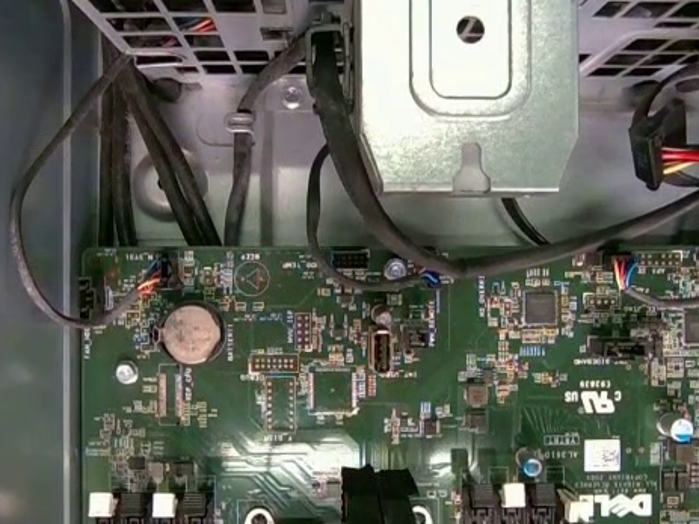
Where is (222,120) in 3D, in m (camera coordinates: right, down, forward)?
(-0.049, -0.054, 0.228)

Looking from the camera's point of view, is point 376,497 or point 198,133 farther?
point 198,133

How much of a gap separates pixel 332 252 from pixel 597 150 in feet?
0.359

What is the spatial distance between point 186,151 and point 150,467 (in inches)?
4.55

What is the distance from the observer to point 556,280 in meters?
0.214

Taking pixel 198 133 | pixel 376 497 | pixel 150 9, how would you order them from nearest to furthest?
pixel 376 497, pixel 150 9, pixel 198 133

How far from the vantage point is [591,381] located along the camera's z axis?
0.214m

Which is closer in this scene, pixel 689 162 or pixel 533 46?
pixel 533 46

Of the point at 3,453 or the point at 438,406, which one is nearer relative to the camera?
the point at 3,453

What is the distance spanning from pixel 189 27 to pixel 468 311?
0.130 meters

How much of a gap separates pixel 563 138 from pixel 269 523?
0.160m

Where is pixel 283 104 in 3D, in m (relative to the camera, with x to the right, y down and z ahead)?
(-0.025, -0.059, 0.222)

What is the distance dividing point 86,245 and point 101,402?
0.184 ft

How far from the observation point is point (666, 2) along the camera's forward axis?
16.0cm

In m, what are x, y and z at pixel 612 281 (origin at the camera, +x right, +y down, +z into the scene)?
(0.094, 0.007, 0.215)

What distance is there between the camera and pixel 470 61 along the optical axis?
0.130m

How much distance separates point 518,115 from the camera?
130 mm

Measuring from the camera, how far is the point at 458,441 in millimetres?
212

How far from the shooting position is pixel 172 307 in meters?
0.207

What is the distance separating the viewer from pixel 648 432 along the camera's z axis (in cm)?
21.4

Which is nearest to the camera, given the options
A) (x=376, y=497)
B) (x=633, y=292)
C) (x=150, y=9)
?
(x=376, y=497)

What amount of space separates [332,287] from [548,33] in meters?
0.111

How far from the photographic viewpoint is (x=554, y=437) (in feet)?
0.699
